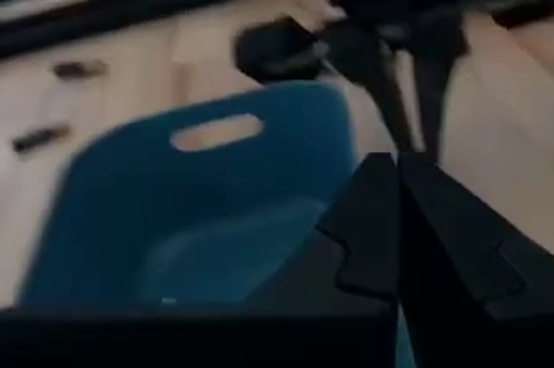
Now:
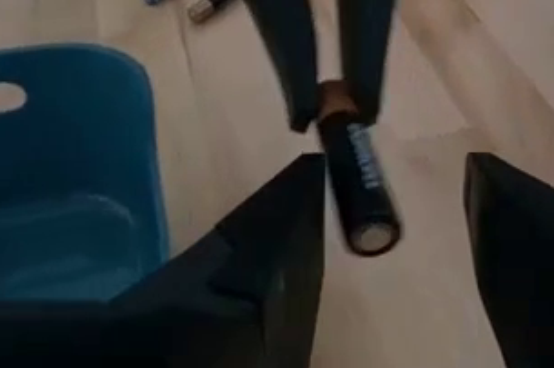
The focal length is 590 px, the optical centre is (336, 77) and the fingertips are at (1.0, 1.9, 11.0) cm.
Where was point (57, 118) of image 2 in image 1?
[285, 139]
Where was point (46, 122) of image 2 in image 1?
[278, 142]
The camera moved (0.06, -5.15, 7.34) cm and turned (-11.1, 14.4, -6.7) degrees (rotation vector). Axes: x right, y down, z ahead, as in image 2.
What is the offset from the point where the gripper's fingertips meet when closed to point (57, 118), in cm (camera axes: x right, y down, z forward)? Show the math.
Same point in image 1: (285, 139)
Lens distortion: small
With the camera's turn undone = (285, 139) rotated by (11.1, -14.4, 6.7) degrees = (128, 8)
Disparity in y = 8 - 118 = -110 px
Pixels from centre = 8 - 77 = -69 px
Depth = (focal length * move down - pixels from centre * move ahead) / disparity = (590 * (-5.15) - (-69) * 7.34) / (-110) = (-3038.5 - (-506.46)) / (-110) = -2532.04 / (-110) = 23.0 cm
Right of the camera = (x - centre x) * depth / focal length = (57 - 336) * 23.0 / 590 = -10.9 cm
Down from the camera = (y - centre y) * depth / focal length = (118 - 77) * 23.0 / 590 = 1.6 cm
Offset = (right, down, depth) - fingertips = (-10.9, 1.6, 23.0) - (1.0, 1.9, 11.0) = (-11.9, -0.3, 12.0) cm
Between the fingers? no
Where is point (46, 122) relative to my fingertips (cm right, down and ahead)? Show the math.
Same point in image 1: (278, 142)
Lens distortion: small
With the camera's turn undone = (278, 142) rotated by (11.1, -14.4, 6.7) degrees = (120, 11)
Disparity in y = 11 - 122 = -111 px
Pixels from centre = 11 - 77 = -66 px
Depth = (focal length * move down - pixels from centre * move ahead) / disparity = (590 * (-5.15) - (-66) * 7.34) / (-111) = (-3038.5 - (-484.44)) / (-111) = -2554.06 / (-111) = 23.0 cm
Right of the camera = (x - centre x) * depth / focal length = (46 - 336) * 23.0 / 590 = -11.3 cm
Down from the camera = (y - centre y) * depth / focal length = (122 - 77) * 23.0 / 590 = 1.8 cm
Offset = (right, down, depth) - fingertips = (-11.3, 1.8, 23.0) - (1.0, 1.9, 11.0) = (-12.3, -0.1, 12.0) cm
Between the fingers? no
